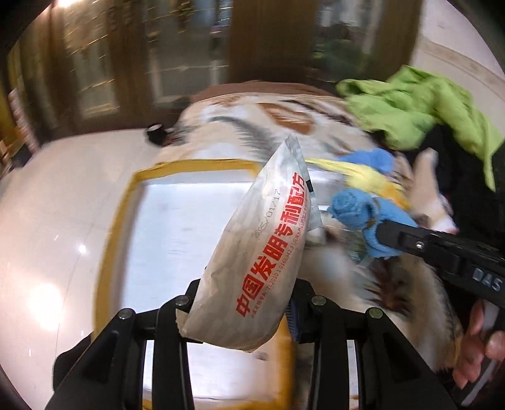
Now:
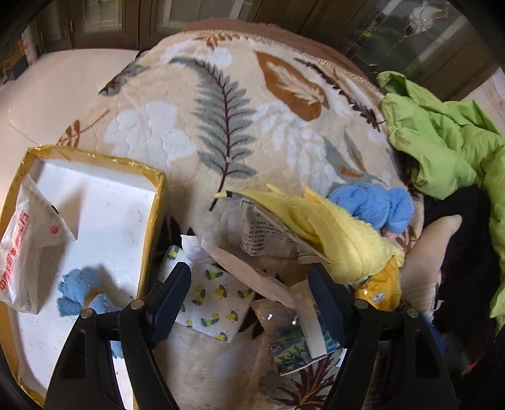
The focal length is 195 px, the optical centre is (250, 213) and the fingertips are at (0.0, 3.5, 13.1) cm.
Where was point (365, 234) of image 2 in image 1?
[362, 168]
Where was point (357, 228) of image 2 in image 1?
[360, 167]
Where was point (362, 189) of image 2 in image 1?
[353, 154]
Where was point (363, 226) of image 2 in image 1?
[362, 166]
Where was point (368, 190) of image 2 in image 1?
[357, 154]
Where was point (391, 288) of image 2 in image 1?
[397, 198]
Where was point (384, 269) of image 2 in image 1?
[388, 188]
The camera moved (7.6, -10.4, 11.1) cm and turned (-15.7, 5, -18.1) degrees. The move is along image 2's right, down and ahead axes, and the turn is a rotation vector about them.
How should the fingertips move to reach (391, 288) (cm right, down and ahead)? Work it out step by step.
Same point in image 1: (397, 198)
Lens distortion: too large to triangulate
Estimated depth ≈ 15.0 cm
Right of the camera ≈ 14.5 cm
Down from the camera ≈ 7.7 cm
Offset = (right, down, depth) − fingertips = (14.5, 7.7, 15.0) − (0.0, 3.5, 13.1) = (14.5, 4.2, 1.9) cm
Between the fingers? no
